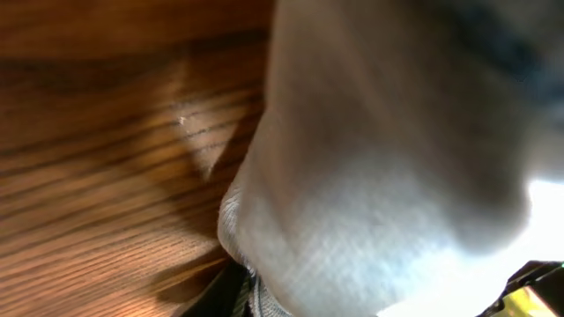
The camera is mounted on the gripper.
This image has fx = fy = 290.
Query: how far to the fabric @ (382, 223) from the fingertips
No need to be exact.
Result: That's about 0.04 m.
